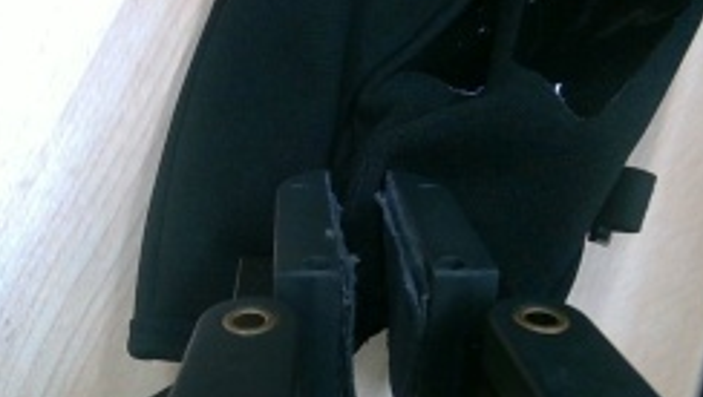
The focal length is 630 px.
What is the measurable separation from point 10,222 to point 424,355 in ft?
0.322

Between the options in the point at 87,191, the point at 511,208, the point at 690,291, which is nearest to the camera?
the point at 511,208

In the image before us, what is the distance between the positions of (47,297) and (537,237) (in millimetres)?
101

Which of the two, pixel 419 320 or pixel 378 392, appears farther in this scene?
pixel 378 392

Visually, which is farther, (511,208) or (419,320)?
(511,208)

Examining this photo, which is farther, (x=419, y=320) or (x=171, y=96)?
(x=171, y=96)

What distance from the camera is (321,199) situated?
101mm

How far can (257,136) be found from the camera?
0.366 feet

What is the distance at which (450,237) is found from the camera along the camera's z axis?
0.298 ft

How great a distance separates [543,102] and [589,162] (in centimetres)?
1.5

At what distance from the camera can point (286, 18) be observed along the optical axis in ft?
0.385

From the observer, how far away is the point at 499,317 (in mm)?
77

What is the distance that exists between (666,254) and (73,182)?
0.469ft

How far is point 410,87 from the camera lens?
11.6 centimetres

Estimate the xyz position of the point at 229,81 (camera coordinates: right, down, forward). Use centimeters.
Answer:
(-2.3, -2.1, 11.5)

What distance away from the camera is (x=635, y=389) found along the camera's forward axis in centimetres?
6.3

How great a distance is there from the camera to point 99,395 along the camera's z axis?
0.418ft

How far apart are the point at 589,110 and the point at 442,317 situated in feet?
0.224

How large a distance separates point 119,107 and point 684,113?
0.465 feet

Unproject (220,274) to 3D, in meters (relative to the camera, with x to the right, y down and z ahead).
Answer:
(-0.023, 0.013, 0.107)

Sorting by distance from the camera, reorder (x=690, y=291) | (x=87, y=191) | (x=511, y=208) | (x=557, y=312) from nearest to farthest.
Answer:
1. (x=557, y=312)
2. (x=511, y=208)
3. (x=87, y=191)
4. (x=690, y=291)

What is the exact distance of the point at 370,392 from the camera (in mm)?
138

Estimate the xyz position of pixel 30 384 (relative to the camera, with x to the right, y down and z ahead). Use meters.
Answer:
(-0.068, 0.039, 0.125)
